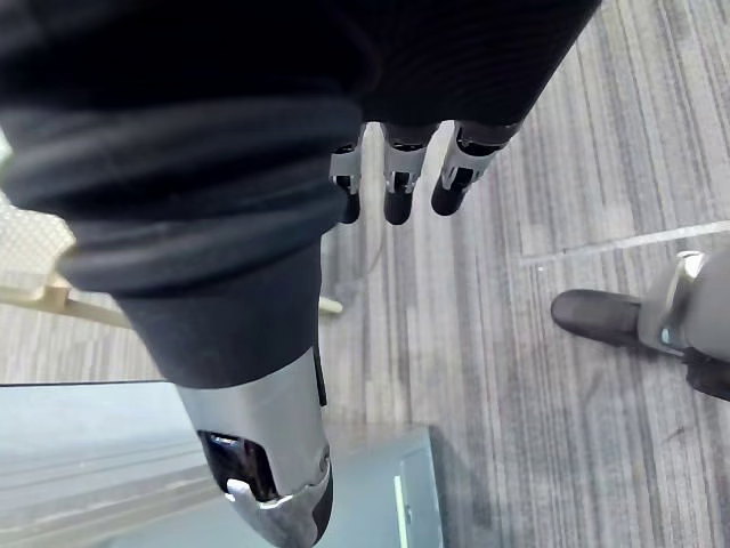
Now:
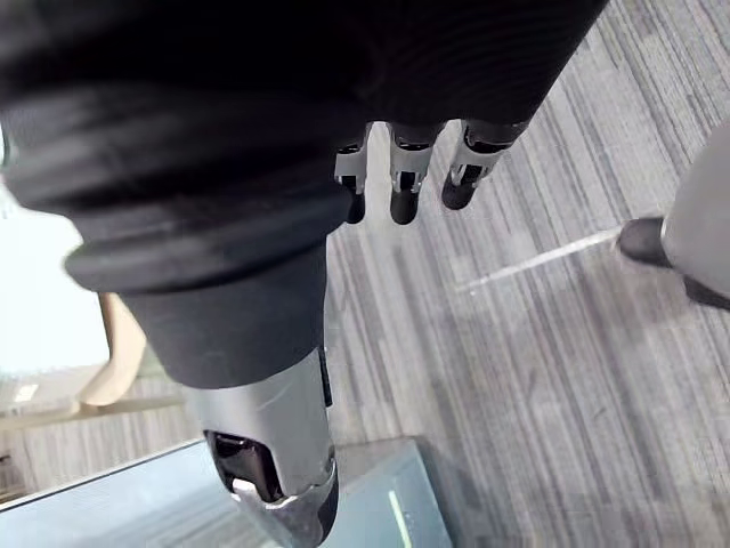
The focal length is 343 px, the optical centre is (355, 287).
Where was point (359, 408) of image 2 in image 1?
[365, 382]
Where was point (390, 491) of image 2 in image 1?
[396, 476]
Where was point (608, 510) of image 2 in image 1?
out of view
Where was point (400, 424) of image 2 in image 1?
[412, 407]
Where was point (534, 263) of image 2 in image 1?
[628, 244]
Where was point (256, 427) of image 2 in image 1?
on the gripper
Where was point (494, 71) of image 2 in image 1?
on the gripper
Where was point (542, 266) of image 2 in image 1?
[638, 249]
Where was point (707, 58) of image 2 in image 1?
out of view
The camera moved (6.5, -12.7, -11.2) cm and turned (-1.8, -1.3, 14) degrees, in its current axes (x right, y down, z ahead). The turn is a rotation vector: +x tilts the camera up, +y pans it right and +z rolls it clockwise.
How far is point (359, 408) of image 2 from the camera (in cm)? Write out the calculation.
Match in image 1: (365, 382)
Lens distortion: small
With the camera's turn undone = (365, 382) rotated by (1.8, 1.3, -14) degrees = (394, 365)
Parallax in y = 365 - 408 = -43 px
Pixels from centre = 365 - 287 = 78 px
Depth = (focal length * move down - pixels from centre * move ahead) / parallax = (343 * (-12.7) - 78 * (-11.2)) / (-43) = (-4356.1 - (-873.6)) / (-43) = -3482.5 / (-43) = 81.0 cm
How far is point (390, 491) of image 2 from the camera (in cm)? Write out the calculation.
Match in image 1: (396, 476)
Lens distortion: small
With the camera's turn undone = (396, 476) rotated by (1.8, 1.3, -14) degrees = (446, 447)
Parallax in x = 446 - 390 = 56 px
Pixels from centre = 446 - 355 = 91 px
Depth = (focal length * move right - pixels from centre * move ahead) / parallax = (343 * 6.5 - 91 * (-11.2)) / 56 = (2229.5 - (-1019.2)) / 56 = 3248.7 / 56 = 58.0 cm
